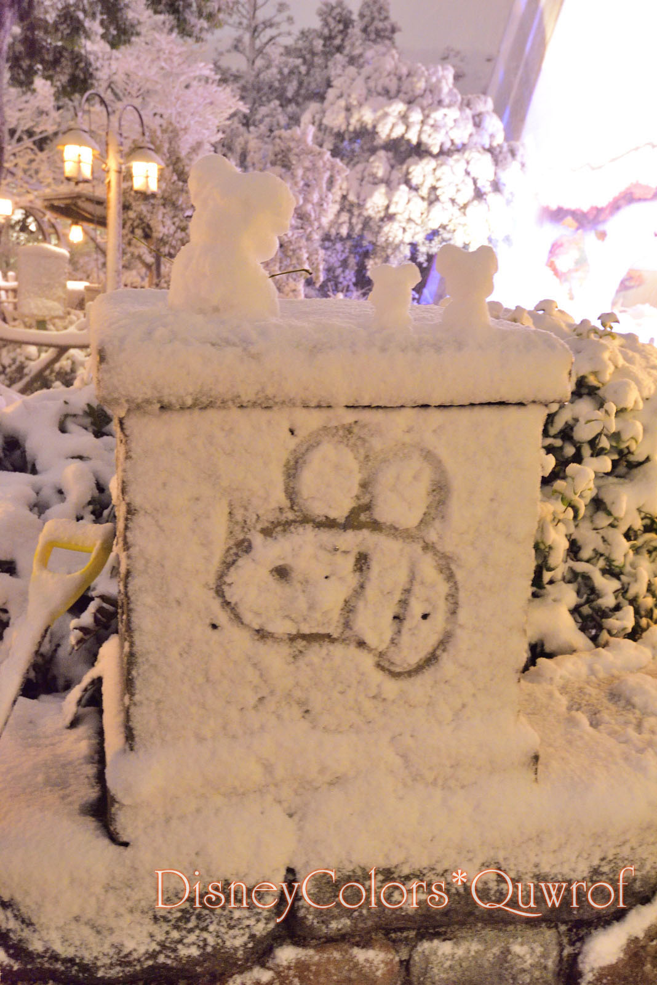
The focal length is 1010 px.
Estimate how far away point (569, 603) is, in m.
2.329
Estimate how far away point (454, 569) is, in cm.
163.2
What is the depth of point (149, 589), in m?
1.543
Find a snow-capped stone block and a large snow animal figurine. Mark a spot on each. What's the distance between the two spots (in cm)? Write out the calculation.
Snow-capped stone block: pixel (318, 566), depth ≈ 159.2 cm
Large snow animal figurine: pixel (230, 241), depth ≈ 152.7 cm
Offset across the image ≈ 51.7 cm
Depth offset = 159.2 - 152.7 = 6.5 cm
Straight-line distance = √(offset across the image² + depth offset²) = √(51.7² + 6.5²) = 52.1 cm
